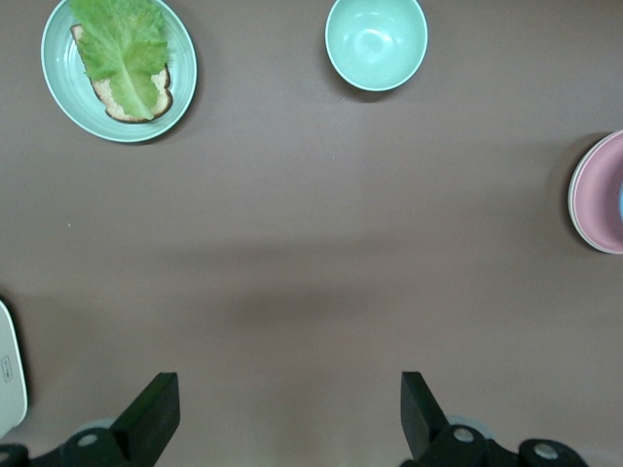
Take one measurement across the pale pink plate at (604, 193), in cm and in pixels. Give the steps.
Real size ≈ 16.4 cm
Opposite edges: (595, 144), (595, 248)
Size in the image = 248 - 144 = 104 px
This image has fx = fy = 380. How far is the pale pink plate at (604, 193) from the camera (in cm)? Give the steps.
Depth = focal length × real size / size in the image = 380 × 16.4 / 104 = 59.9 cm
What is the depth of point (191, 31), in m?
0.52
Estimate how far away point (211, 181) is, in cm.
55.8
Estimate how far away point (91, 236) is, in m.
0.56
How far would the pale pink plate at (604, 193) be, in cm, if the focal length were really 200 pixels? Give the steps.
Depth = focal length × real size / size in the image = 200 × 16.4 / 104 = 31.5 cm
